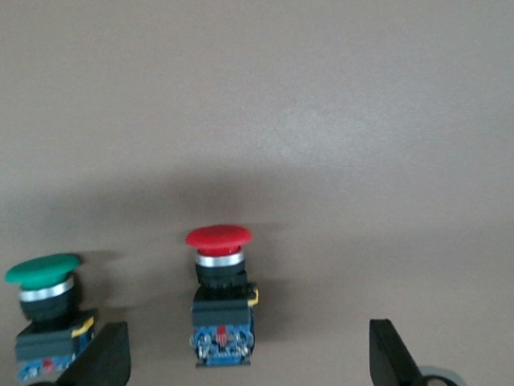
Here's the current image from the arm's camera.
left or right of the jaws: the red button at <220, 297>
left
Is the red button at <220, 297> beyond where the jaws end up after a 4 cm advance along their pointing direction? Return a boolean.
True
